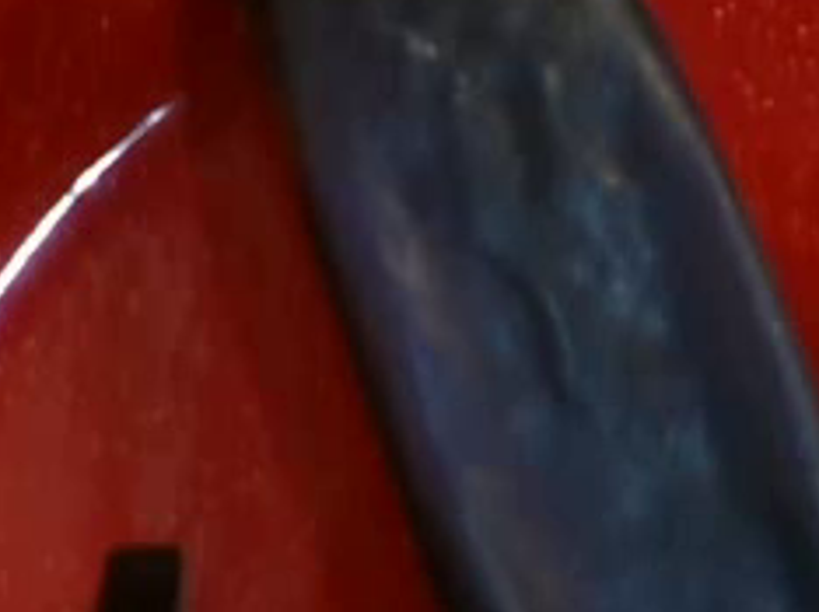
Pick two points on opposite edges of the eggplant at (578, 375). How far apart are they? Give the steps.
True span ≈ 3.7 cm
Edge pixels: (394, 440), (780, 305)
Span in the image = sqrt((780 - 394)^2 + (440 - 305)^2) = 409 px
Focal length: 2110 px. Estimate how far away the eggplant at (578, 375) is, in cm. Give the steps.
Distance from the camera = focal length * true span / span in the image = 2110 * 3.7 / 409 = 19.1 cm
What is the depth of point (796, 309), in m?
0.23
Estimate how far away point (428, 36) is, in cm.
19.6
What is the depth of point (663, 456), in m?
0.19
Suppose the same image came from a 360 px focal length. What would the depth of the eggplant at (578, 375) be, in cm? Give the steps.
Distance from the camera = focal length * true span / span in the image = 360 * 3.7 / 409 = 3.3 cm
